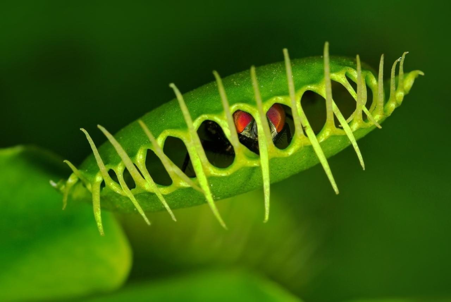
the depth at the venus flytrap trap? Give it in cm. Just the number. Answer: 5.2
the depth at the spot at <290, 42>? Give it in cm. Just the number. Answer: 6.8
the depth at the spot at <275, 252>? Give it in cm. Just the number. Answer: 7.2
the depth at the spot at <394, 92>? Give it in cm. Just the number. Answer: 5.4
